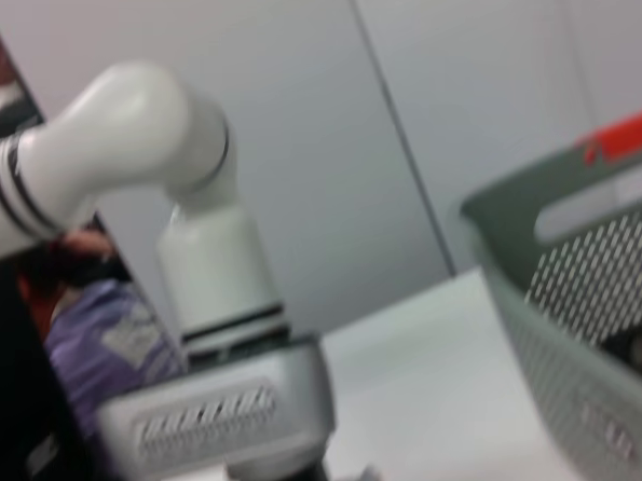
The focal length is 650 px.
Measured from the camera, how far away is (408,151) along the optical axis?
0.824m

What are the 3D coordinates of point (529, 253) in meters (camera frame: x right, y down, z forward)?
(0.159, 0.010, 0.498)

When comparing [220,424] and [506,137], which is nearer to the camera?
[220,424]

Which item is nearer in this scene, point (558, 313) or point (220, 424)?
point (220, 424)

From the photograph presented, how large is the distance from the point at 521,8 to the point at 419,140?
0.623 feet

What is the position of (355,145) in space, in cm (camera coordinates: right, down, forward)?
(4.3, -11.9, 81.4)

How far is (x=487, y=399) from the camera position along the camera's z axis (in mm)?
546

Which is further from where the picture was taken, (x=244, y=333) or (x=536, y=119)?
(x=536, y=119)

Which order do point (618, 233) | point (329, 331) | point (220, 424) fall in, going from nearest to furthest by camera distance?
point (220, 424) → point (618, 233) → point (329, 331)

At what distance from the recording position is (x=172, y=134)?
334 mm

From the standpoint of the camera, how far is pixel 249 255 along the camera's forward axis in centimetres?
37.7

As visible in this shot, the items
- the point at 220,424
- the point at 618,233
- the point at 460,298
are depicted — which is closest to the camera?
the point at 220,424

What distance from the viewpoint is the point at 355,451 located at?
0.554 m

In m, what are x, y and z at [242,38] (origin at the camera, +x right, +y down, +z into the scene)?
(-0.091, -0.233, 0.762)

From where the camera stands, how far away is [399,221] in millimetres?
853

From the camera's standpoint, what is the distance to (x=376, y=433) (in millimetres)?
566

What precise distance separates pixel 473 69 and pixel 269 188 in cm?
28.7

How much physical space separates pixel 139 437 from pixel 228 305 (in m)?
0.081

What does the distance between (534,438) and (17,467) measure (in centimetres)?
65.2

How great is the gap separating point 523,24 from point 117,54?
0.472 m

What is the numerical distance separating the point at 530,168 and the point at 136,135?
0.289 metres

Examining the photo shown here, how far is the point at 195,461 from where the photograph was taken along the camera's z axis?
33.1 cm

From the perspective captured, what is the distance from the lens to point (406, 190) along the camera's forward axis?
83.9cm
